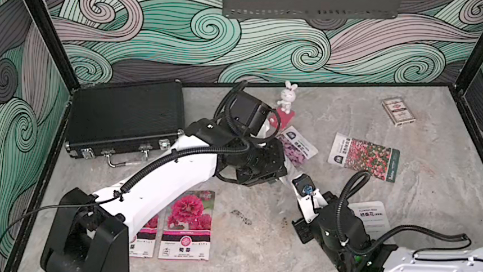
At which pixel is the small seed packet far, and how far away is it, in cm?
(399, 113), 114.5 cm
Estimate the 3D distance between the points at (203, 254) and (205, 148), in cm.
39.2
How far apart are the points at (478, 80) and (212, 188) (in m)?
0.84
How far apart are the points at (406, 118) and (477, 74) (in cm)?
27.4
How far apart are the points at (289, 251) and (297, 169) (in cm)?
21.5
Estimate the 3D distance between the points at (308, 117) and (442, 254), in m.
0.63
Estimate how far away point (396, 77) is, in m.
1.26
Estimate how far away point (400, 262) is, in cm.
61.7
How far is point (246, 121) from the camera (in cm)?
67.0
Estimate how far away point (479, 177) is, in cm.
103.3
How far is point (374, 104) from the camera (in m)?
1.20
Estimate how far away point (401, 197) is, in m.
1.00
